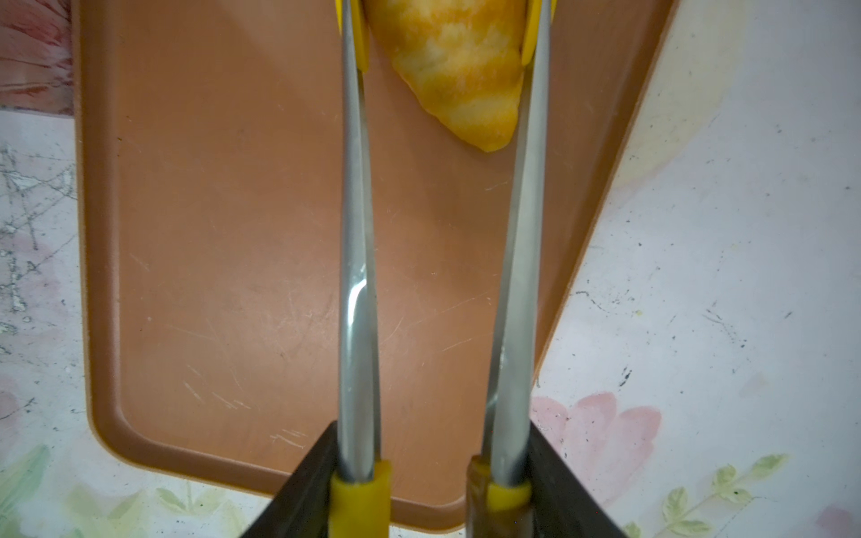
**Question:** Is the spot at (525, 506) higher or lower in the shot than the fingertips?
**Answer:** The spot at (525, 506) is lower in the shot.

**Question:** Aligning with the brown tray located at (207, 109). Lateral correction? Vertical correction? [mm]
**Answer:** To center the brown tray located at (207, 109) on the tool axis, the gripper moves 117 millimetres left and 85 millimetres up.

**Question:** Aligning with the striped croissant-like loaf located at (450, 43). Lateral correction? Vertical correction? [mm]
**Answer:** To center the striped croissant-like loaf located at (450, 43) on the tool axis, the gripper moves 7 millimetres right and 106 millimetres up.

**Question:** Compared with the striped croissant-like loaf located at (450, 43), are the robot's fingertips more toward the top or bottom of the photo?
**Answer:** The robot's fingertips are closer to the bottom edge than the striped croissant-like loaf located at (450, 43).

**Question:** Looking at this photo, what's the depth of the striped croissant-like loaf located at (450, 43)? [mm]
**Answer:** In camera coordinates, the striped croissant-like loaf located at (450, 43) has a depth of 110 millimetres.

